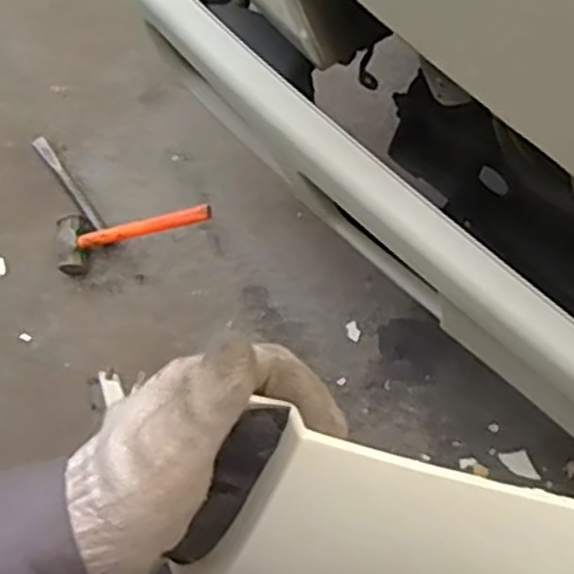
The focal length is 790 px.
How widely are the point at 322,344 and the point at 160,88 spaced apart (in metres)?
0.668

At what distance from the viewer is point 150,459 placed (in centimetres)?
31.4

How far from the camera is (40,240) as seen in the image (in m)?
1.568

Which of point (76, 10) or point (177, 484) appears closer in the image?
point (177, 484)

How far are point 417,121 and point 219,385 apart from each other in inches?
31.47

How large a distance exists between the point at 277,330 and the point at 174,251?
10.31 inches

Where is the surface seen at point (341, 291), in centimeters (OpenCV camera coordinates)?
(10.7, 0.6, 150.9)

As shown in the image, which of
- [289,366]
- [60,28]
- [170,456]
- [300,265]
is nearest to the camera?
[170,456]

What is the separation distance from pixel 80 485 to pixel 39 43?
159.7 cm

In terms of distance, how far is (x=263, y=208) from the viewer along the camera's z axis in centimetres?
156.7

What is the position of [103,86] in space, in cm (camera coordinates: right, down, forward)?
(-39.1, -43.0, 170.1)

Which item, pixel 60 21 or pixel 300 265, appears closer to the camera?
pixel 300 265

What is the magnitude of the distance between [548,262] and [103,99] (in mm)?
1054

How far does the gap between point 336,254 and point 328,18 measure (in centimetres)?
72.7

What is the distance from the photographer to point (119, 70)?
1711mm

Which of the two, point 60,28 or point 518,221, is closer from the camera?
point 518,221

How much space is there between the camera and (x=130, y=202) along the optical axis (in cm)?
159.0

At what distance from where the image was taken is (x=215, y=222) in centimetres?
158.7

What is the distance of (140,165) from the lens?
5.351 ft

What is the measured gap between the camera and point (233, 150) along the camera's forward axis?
5.361 feet

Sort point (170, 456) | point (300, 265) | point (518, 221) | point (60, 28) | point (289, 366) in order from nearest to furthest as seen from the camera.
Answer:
point (170, 456)
point (289, 366)
point (518, 221)
point (300, 265)
point (60, 28)

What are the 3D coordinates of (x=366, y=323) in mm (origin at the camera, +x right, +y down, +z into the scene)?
(152, 68, 1488)

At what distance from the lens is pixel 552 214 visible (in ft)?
3.326
